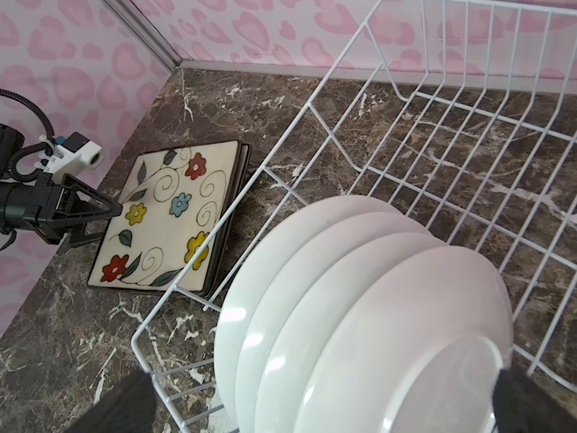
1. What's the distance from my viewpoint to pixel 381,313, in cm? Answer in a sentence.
The depth is 19 cm.
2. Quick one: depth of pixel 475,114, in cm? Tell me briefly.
40 cm, roughly.
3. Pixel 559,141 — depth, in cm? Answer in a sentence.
Its depth is about 34 cm.
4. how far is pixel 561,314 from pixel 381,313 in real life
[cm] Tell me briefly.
22 cm or so.
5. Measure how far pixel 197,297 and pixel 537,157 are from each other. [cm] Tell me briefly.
Roughly 39 cm in a straight line.
